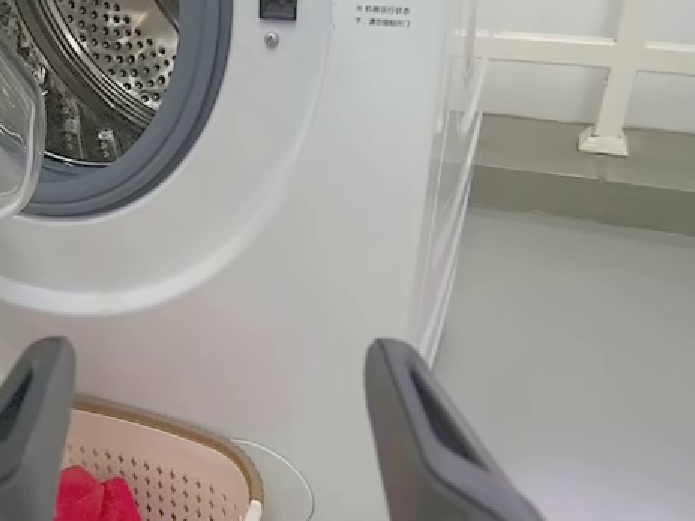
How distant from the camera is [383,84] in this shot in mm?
398

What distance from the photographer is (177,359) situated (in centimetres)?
53.5

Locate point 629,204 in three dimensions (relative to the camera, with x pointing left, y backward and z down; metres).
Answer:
(-0.412, -1.204, -0.085)

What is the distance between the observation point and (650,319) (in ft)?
3.268

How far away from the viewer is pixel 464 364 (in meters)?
0.888

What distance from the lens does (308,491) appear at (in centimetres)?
56.5

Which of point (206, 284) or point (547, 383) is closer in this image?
point (206, 284)

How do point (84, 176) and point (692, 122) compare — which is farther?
point (692, 122)

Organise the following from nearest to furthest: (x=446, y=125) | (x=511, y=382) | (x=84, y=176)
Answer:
(x=446, y=125) < (x=84, y=176) < (x=511, y=382)

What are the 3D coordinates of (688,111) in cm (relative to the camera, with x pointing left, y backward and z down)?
(-55.7, -135.3, -25.0)

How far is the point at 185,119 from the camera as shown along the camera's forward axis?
45.0 cm

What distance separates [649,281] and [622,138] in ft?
0.888

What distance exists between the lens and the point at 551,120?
1330 mm

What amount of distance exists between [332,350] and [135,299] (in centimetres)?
14.9

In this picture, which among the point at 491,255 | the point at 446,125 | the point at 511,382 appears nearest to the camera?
the point at 446,125

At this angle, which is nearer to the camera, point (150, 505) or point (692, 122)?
point (150, 505)

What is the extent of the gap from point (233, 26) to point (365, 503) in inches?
13.79

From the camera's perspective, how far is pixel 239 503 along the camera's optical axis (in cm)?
53.7

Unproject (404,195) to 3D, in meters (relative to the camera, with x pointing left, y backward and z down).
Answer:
(-0.030, -0.426, -0.036)

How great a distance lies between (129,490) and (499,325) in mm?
537

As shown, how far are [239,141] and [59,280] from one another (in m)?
0.207

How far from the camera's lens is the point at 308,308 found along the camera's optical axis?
480 mm

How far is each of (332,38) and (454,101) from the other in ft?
0.316
